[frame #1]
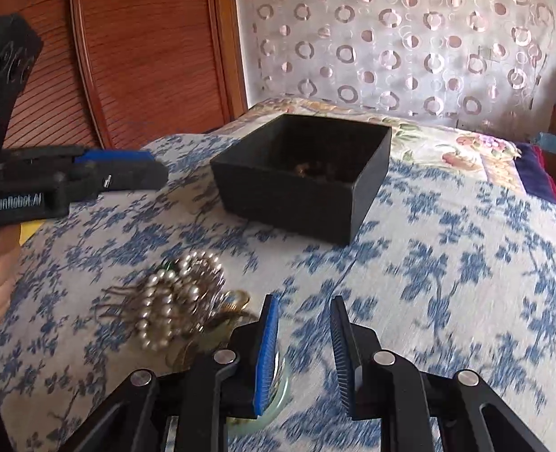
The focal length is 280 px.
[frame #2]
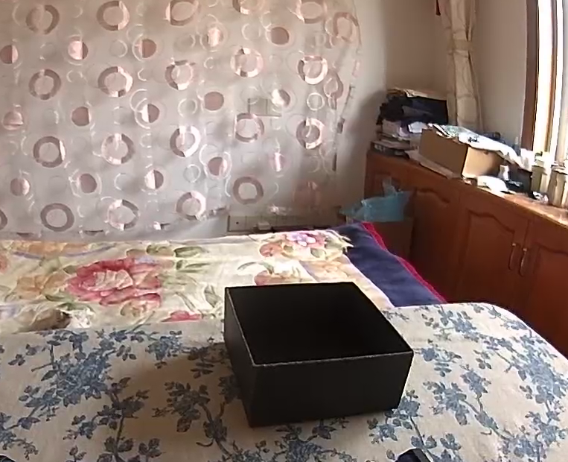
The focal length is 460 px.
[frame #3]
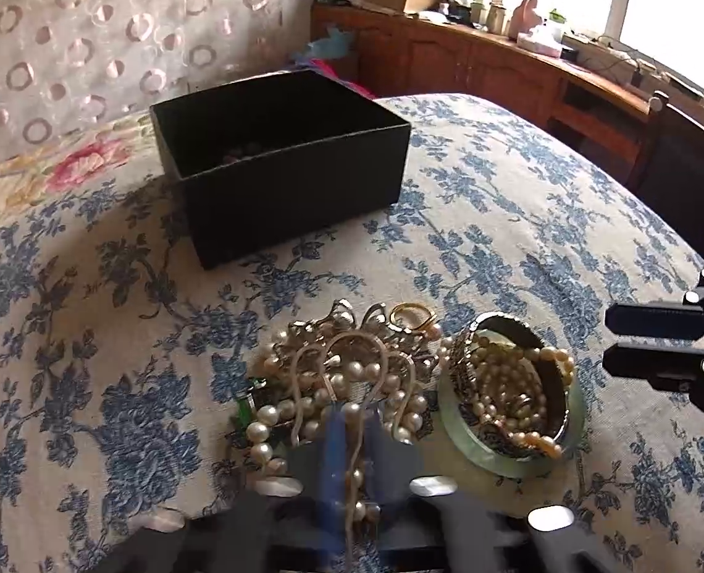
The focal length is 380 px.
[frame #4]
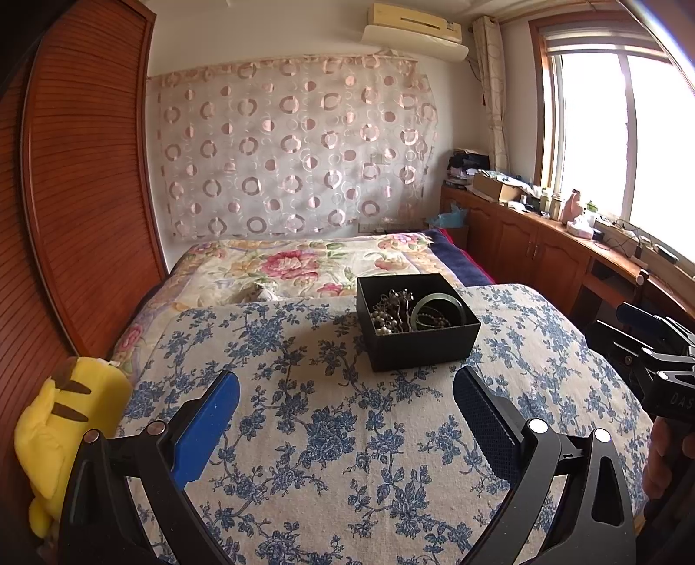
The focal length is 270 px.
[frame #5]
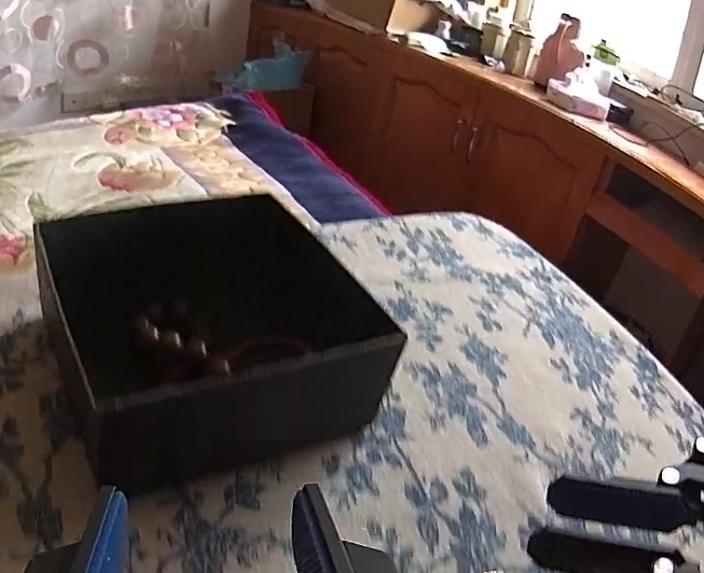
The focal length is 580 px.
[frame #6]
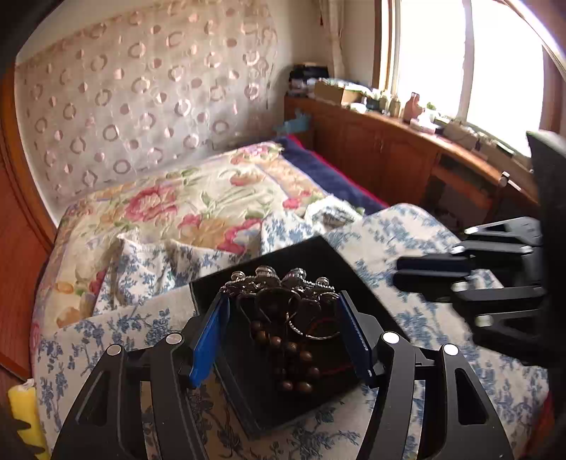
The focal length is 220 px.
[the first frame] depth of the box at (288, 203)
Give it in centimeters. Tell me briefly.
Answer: Estimated at 21.2 cm.
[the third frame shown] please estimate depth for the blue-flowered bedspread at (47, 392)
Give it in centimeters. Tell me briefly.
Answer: Close to 13.4 cm.
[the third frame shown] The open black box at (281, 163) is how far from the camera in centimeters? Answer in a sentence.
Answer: It's roughly 17.1 cm from the lens.
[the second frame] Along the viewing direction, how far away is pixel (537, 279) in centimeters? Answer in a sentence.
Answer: Its depth is about 143.0 cm.
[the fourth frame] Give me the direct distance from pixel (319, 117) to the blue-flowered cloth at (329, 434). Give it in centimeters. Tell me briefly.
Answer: Straight line: 209.0 cm.
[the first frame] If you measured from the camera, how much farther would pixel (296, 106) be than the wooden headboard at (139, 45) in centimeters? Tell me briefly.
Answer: Something like 55.3 cm.
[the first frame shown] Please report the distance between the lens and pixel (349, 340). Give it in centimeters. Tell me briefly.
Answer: Around 8.4 cm.
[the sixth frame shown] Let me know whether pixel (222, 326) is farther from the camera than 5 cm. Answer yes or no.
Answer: yes
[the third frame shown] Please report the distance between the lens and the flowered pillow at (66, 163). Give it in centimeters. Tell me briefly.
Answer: 85.8 cm from the camera.
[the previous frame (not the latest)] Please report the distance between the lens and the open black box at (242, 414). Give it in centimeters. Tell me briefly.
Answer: Roughly 20.0 cm from the viewpoint.
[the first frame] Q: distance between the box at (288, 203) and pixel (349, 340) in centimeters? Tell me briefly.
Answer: Looks like 14.0 cm.
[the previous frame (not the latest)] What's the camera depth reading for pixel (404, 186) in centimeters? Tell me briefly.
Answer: About 175.0 cm.
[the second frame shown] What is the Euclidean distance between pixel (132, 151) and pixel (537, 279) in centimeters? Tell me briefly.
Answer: approx 178.2 cm
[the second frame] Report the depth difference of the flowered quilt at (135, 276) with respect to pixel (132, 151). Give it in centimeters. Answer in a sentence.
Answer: Depth difference is -81.5 cm.
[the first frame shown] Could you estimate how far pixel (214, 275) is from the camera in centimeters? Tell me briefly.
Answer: 19.9 cm from the camera.
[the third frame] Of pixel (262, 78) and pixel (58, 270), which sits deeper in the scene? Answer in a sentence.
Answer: The more distant is pixel (262, 78).
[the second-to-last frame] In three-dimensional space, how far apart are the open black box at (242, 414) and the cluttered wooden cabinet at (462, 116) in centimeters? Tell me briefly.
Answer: Somewhere around 146.9 cm.
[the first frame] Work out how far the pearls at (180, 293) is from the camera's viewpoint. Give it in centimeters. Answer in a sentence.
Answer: The pearls at (180, 293) sit about 18.6 cm away.
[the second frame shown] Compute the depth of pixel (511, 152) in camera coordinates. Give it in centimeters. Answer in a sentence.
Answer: That's 181.7 cm.
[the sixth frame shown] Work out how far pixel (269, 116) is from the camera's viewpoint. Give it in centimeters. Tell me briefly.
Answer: 183.3 cm, roughly.
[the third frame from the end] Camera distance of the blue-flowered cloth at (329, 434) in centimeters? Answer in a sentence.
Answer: It's about 22.9 cm away.
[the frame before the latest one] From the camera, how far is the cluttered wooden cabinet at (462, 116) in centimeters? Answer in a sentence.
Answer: It's roughly 152.8 cm from the lens.
